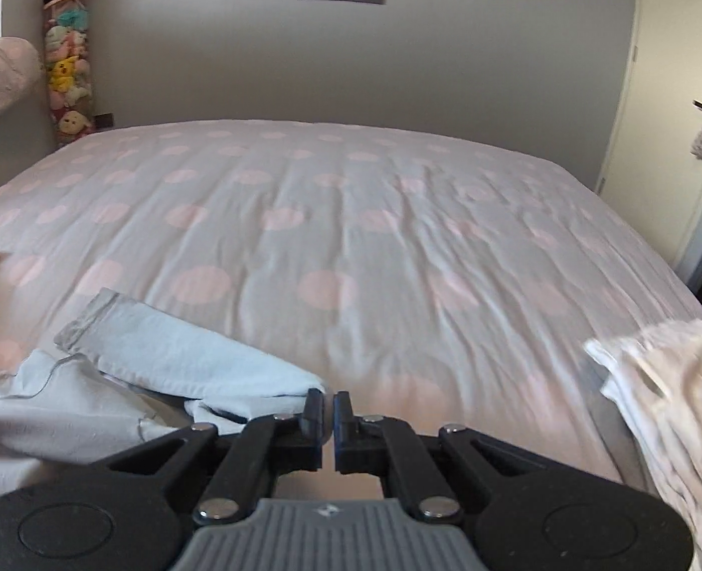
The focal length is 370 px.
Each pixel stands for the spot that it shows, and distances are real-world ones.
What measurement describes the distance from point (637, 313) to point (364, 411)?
1.546 feet

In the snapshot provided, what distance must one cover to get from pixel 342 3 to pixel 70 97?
5.079 ft

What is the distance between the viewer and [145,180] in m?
0.65

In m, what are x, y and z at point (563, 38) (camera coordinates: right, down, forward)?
(1.174, -1.357, 1.460)

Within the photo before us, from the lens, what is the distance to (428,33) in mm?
1535

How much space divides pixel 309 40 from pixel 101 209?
59.43 inches

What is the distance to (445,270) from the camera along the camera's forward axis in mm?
479

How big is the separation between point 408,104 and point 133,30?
157.5 cm

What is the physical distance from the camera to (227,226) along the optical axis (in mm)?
520

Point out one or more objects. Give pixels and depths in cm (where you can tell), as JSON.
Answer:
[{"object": "pale blue garment", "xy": [146, 369]}, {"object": "polka-dot bed", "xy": [337, 233], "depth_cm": 52.7}]

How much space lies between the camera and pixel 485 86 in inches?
66.14

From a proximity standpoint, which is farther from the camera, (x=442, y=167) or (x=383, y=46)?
(x=383, y=46)

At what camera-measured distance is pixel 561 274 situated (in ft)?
1.68

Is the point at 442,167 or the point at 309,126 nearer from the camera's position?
the point at 442,167

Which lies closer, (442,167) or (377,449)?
(377,449)

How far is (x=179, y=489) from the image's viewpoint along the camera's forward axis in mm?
59

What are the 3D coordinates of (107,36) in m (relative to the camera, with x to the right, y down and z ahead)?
(-1.332, -1.444, 1.419)

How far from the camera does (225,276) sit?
0.42 m
